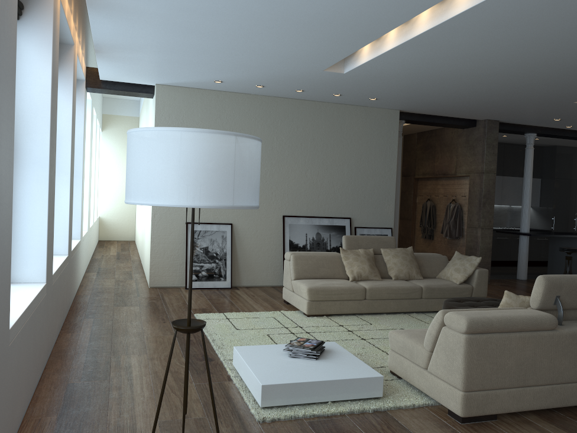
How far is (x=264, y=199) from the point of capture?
8.25 metres

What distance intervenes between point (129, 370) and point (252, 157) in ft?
7.91

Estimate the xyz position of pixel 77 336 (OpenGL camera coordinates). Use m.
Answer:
(-2.04, -1.15, -5.07)

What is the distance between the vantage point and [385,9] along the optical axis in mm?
4294

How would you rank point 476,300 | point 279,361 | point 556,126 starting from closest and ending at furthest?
point 279,361 < point 476,300 < point 556,126

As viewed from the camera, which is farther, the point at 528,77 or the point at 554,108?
the point at 554,108

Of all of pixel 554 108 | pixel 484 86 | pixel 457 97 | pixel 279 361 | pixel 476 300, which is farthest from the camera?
pixel 554 108

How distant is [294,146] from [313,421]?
5.56m

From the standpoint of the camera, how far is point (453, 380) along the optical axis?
11.4 ft

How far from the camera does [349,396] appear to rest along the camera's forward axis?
3651 millimetres

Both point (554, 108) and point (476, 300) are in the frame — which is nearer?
point (476, 300)

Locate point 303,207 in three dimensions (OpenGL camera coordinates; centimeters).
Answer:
(24, 15, -846)

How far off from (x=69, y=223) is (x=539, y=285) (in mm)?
4750

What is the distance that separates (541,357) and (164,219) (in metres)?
5.62

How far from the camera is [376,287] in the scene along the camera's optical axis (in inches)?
254

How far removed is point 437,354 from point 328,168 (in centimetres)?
522

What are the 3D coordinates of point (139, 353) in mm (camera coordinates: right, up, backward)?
(-1311, -1202, -4614)

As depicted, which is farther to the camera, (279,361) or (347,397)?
(279,361)

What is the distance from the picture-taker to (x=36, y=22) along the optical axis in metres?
4.00

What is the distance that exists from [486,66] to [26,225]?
195 inches

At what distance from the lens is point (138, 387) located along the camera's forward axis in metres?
3.81

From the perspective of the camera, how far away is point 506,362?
3471 millimetres

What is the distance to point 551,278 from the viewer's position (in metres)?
3.77
